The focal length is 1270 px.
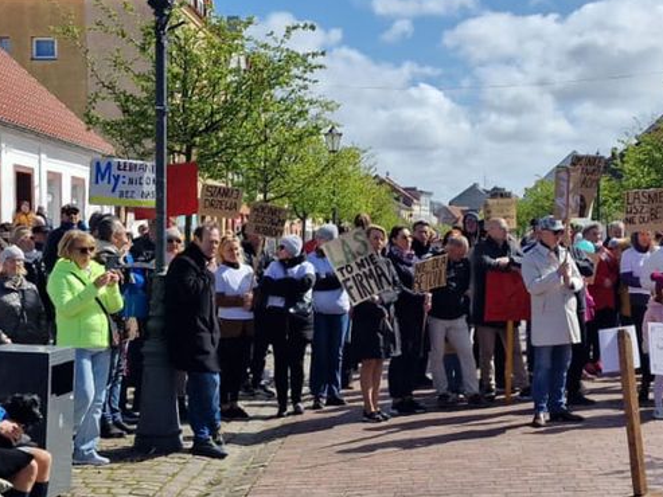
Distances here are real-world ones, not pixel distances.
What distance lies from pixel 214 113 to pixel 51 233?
567 inches

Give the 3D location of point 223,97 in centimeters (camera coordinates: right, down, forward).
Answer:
(-237, -333, 2798)

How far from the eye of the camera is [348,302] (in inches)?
507

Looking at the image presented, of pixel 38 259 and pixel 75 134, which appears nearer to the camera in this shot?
pixel 38 259

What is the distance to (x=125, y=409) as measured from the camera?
12995 millimetres

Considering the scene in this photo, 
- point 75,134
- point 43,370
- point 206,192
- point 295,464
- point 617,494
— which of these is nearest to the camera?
point 43,370

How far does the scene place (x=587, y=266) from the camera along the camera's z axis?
1434cm

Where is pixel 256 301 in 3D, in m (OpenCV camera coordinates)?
(-0.80, 0.56, 13.42)

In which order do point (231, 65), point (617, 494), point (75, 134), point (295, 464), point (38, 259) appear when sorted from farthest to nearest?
point (75, 134) > point (231, 65) > point (38, 259) > point (295, 464) > point (617, 494)

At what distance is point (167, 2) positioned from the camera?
37.3 feet

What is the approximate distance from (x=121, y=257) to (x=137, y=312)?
1.31 meters

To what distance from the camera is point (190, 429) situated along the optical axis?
12.2 m

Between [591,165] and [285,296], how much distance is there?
855 cm

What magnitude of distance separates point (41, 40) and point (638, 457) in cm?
4751

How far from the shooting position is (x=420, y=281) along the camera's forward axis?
13040 mm

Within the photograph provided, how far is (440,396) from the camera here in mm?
13616

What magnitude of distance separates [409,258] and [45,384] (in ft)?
23.1

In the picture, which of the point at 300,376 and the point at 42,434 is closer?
the point at 42,434

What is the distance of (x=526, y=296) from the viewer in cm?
1336

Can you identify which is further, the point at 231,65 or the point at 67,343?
the point at 231,65

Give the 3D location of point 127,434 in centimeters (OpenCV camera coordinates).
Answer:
(-190, 173, 1175)

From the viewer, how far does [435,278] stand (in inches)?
514

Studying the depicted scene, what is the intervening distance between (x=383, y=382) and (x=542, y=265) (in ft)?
18.9
